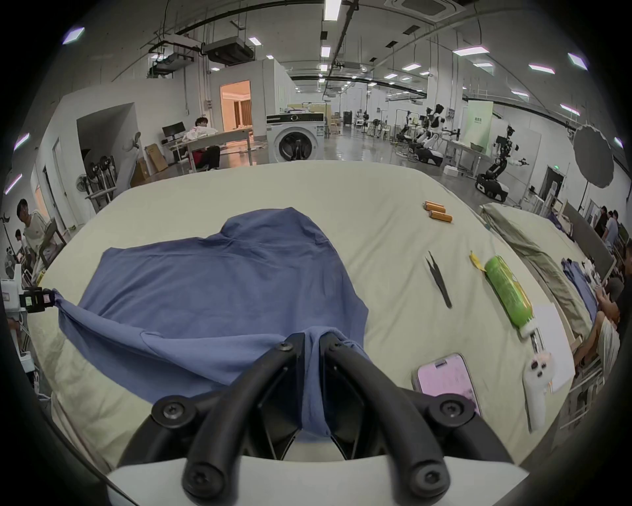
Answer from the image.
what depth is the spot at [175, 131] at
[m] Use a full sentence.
The spot at [175, 131] is at a depth of 3.8 m.

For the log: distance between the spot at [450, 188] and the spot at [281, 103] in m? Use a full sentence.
As the crow flies, the spot at [450, 188] to the spot at [281, 103] is 6.2 m.

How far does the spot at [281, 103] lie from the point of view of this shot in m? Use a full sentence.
The distance between the lens and the spot at [281, 103] is 5.3 m.

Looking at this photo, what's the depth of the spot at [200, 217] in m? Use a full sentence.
The spot at [200, 217] sits 0.5 m from the camera.

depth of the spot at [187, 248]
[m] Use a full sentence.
Looking through the camera, the spot at [187, 248] is about 0.3 m away.

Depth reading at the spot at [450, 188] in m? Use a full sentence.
The distance from the camera to the spot at [450, 188] comes out to 2.5 m.

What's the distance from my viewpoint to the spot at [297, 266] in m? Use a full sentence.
Looking through the camera, the spot at [297, 266] is about 0.3 m away.

